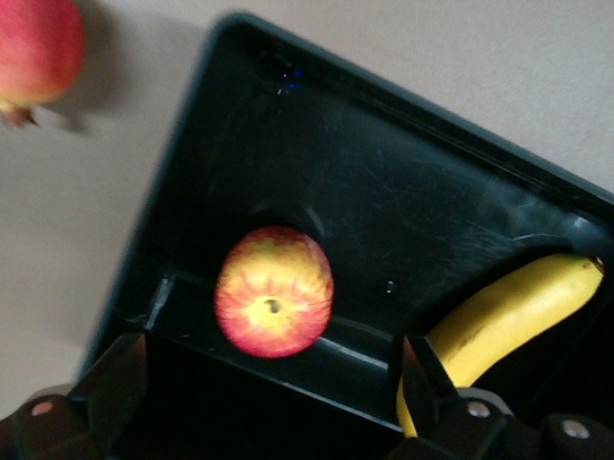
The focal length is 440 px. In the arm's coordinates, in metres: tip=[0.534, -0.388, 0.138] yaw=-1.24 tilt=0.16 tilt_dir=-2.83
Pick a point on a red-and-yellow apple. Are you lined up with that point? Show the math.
Red-and-yellow apple: pixel (275, 291)
Where the gripper would land: (283, 271)
Error right in the picture ≈ -0.005 m
Error up in the picture ≈ -0.011 m
Picture right, in the arm's axes = (cos(yaw), sin(yaw)) = (cos(-1.24), sin(-1.24)) = (0.325, -0.946)
Picture up, in the arm's axes = (-sin(yaw), cos(yaw)) = (0.946, 0.325)
Move = error right × picture right + error up × picture up = -0.005 × (0.325, -0.946) + (-0.011) × (0.946, 0.325) = (-0.012, 0.001) m
Target = tip + move = (0.534, -0.388) + (-0.012, 0.001) = (0.522, -0.387) m
Distance to move = √((-0.012)² + 0.001²) = 0.012 m
Lined up (within 0.02 m)? 0.012 < 0.02, so yes
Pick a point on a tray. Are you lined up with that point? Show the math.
Tray: pixel (389, 189)
Where the gripper would land: (283, 271)
Error right in the picture ≈ 0.069 m
Error up in the picture ≈ 0.030 m
Picture right, in the arm's axes = (cos(yaw), sin(yaw)) = (cos(-1.24), sin(-1.24)) = (0.325, -0.946)
Picture up, in the arm's axes = (-sin(yaw), cos(yaw)) = (0.946, 0.325)
Move = error right × picture right + error up × picture up = 0.069 × (0.325, -0.946) + 0.030 × (0.946, 0.325) = (0.051, -0.056) m
Target = tip + move = (0.534, -0.388) + (0.051, -0.056) = (0.585, -0.444) m
Distance to move = √(0.051² + (-0.056)²) = 0.076 m
Lined up (within 0.02 m)? 0.076 ≥ 0.02, so no
